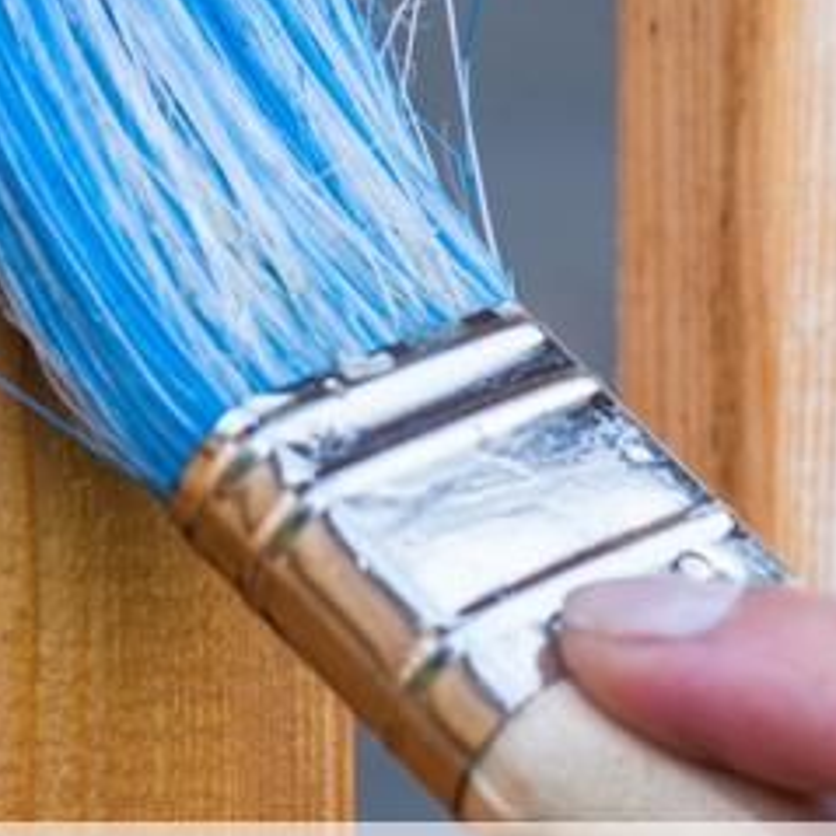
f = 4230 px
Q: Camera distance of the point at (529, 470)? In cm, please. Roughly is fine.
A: 43
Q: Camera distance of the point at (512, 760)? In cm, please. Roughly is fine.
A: 41
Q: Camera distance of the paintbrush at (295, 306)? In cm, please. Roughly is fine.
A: 45
